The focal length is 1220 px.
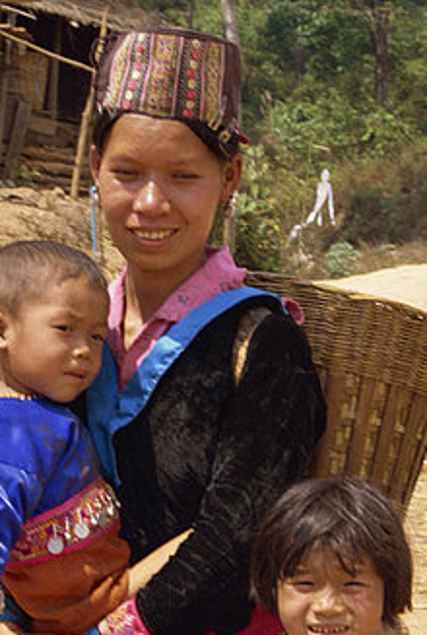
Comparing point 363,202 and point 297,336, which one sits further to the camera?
point 363,202

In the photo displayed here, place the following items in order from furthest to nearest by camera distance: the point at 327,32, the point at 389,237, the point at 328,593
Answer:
the point at 327,32, the point at 389,237, the point at 328,593

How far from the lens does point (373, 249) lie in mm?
31023

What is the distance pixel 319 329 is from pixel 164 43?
1.71ft

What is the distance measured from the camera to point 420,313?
2.05 meters

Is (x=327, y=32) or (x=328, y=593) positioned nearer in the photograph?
(x=328, y=593)

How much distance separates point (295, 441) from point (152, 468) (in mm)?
232

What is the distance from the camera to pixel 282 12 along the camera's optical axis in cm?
3976

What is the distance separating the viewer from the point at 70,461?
6.13ft

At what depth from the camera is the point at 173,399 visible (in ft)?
6.19

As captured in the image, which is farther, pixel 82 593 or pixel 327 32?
pixel 327 32

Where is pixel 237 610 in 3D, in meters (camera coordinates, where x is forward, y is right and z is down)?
(1.84, 0.04, 0.45)

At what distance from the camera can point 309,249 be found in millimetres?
30168

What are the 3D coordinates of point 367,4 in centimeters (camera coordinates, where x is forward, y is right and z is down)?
(3864, 474, -959)

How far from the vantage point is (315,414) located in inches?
75.1

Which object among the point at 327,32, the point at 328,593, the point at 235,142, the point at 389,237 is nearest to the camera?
the point at 328,593

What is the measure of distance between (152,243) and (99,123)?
226 millimetres

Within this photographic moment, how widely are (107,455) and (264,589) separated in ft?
1.12

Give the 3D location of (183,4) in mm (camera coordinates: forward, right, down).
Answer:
(43780, -1072, -10919)

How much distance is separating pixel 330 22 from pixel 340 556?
1500 inches

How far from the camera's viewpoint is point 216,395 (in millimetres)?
1860

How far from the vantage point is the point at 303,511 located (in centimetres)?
175

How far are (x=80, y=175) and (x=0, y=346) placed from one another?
55.5 feet
